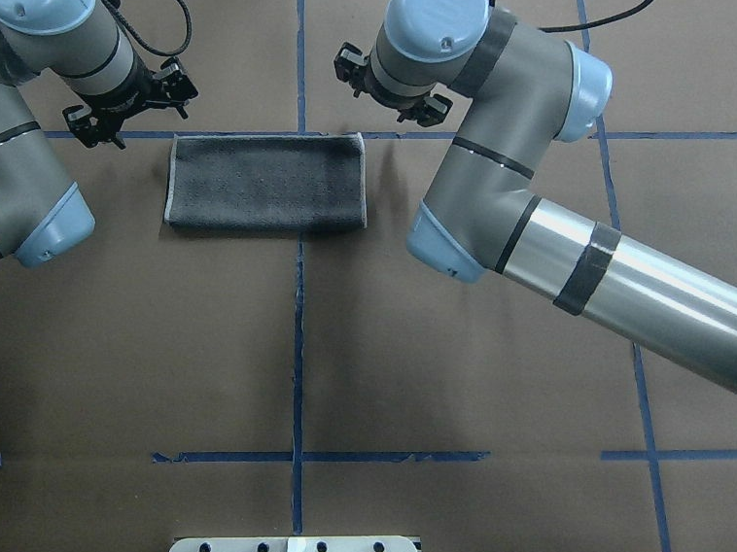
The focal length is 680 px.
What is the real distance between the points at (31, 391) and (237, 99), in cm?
44.3
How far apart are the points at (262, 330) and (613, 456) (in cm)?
42.0
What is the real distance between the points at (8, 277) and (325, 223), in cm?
39.0
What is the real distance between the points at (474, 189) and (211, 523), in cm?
46.2
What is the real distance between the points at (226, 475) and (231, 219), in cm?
29.6
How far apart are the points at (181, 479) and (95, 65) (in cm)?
44.8
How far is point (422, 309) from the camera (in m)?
0.819
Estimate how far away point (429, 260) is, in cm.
57.5
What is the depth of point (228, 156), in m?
0.878
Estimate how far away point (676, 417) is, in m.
0.772
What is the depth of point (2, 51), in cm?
55.6
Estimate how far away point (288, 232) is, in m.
0.845
